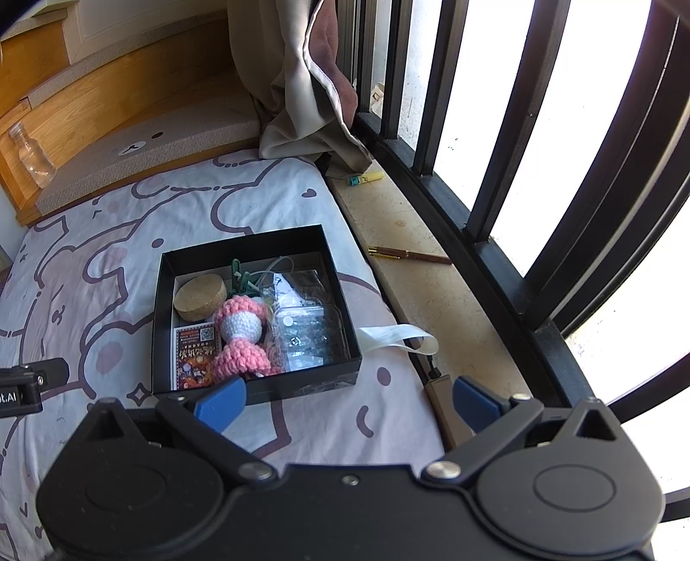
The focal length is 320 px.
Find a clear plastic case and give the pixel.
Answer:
[308, 334]

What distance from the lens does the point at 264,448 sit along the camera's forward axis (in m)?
0.281

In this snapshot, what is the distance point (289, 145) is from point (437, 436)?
21.52 inches

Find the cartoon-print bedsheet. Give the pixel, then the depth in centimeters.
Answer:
[108, 241], 42.5 centimeters

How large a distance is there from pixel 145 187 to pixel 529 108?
64.2cm

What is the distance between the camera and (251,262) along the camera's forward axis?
0.384 m

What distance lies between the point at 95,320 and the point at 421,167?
52.3 cm

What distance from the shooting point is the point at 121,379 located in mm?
301

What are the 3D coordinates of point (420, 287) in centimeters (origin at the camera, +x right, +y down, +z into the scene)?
(10.3, -1.8, 47.5)

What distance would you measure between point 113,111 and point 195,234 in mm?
568

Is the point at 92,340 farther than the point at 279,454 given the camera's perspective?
Yes

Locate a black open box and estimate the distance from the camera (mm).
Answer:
(258,386), 273 mm

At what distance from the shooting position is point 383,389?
0.329 meters

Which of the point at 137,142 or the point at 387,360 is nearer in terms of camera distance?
the point at 387,360

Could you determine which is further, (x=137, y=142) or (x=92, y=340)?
(x=137, y=142)

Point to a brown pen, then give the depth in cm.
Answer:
(410,255), 50.2 cm

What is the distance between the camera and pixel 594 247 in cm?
21.1

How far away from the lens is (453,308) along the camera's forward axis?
0.456m

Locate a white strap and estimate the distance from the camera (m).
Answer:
[397, 339], 0.350 m

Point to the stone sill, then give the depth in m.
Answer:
(431, 294), 0.470 m

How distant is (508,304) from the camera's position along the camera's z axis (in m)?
0.331

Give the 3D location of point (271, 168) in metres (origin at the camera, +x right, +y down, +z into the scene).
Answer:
(-0.148, -0.241, 0.547)

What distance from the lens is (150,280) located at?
0.383 metres
